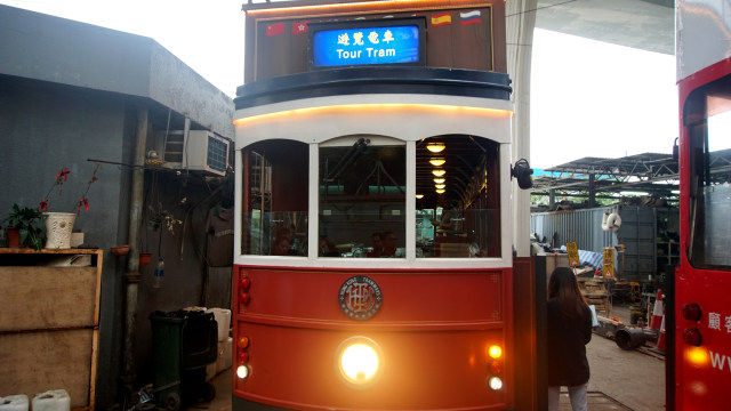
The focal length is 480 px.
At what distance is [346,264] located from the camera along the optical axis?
340 cm

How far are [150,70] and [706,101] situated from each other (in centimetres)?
567

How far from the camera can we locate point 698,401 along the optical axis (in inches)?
121

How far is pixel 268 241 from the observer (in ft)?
12.3

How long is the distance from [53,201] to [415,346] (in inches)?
183

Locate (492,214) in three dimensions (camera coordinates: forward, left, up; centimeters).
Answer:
(360, -95, -6)

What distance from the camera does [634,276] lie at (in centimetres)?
1650

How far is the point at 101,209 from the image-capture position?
5.76 metres

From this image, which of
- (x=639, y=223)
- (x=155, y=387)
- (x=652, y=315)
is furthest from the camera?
(x=639, y=223)

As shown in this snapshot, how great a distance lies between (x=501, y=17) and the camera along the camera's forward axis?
3.93 metres

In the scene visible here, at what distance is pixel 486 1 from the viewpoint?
3949mm

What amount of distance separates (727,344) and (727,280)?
1.23 ft

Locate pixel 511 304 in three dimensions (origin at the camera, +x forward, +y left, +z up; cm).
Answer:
(343, -104, -70)

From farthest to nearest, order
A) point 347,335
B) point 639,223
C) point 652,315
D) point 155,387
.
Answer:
point 639,223 > point 652,315 > point 155,387 > point 347,335

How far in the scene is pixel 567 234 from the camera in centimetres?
2133

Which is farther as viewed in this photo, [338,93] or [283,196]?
[283,196]

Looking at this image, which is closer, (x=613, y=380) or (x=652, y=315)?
(x=613, y=380)

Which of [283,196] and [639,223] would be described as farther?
[639,223]

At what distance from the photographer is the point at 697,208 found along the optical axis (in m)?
3.17

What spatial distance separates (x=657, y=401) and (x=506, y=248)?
407 cm

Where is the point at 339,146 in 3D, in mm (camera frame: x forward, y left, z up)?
(3559, 189, 434)

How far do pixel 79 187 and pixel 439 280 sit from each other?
458 cm

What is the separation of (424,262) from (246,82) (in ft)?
7.25
